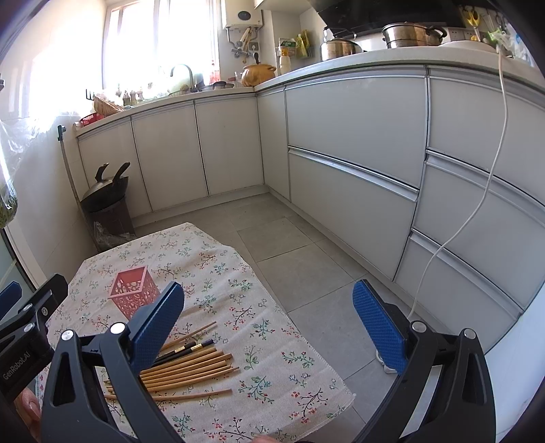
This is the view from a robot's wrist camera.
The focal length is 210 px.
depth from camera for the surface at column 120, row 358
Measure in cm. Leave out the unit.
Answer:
5
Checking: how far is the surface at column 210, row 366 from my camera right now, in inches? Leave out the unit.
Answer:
11
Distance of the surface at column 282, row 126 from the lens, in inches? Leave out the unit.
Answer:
40
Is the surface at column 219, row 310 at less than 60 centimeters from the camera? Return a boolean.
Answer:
true
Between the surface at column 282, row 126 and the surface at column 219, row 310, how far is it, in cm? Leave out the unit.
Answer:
96
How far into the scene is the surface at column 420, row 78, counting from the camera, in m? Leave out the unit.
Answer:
0.31
